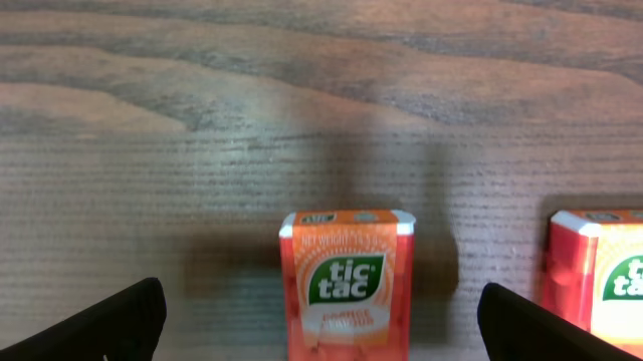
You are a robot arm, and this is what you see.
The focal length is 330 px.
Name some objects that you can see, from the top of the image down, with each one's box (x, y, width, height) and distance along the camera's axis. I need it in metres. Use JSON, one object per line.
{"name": "orange tic tac box", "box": [543, 210, 100, 147], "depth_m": 0.092}
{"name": "orange tic tac box", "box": [279, 211, 136, 150], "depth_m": 0.092}

